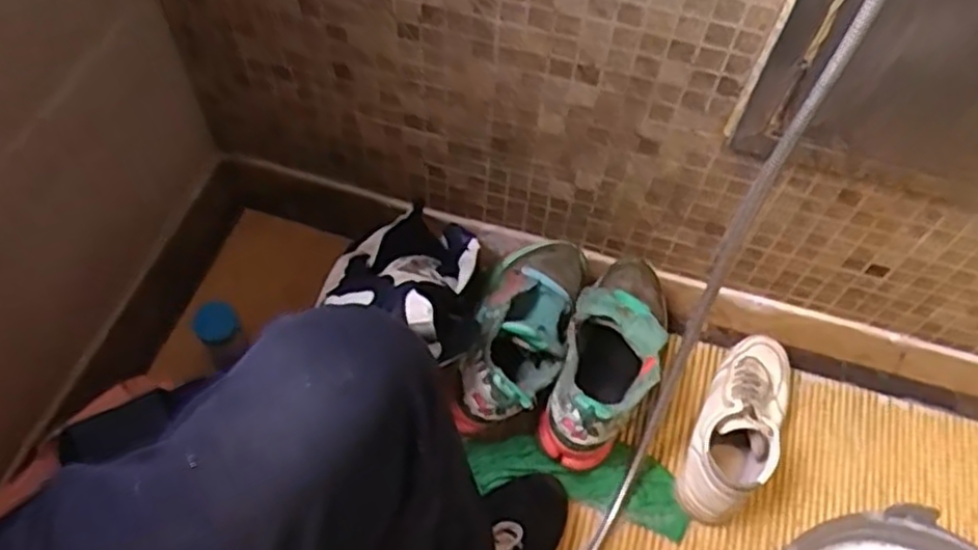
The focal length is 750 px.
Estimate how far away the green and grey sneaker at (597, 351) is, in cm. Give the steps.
Edge pixels: (643, 260), (577, 470)
Actual span across the line of sight: about 25.3 cm
Span in pixels = sqrt((643 - 577)^2 + (470 - 260)^2) = 220 px
Distance from the camera = focal length * actual span / span in pixels = 750 * 25.3 / 220 = 86.2 cm
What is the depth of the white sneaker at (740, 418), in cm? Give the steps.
Edge pixels: (770, 337), (710, 525)
Actual span across the line of sight: about 22.4 cm
Span in pixels = sqrt((770 - 710)^2 + (525 - 337)^2) = 197 px
Distance from the camera = focal length * actual span / span in pixels = 750 * 22.4 / 197 = 85.3 cm
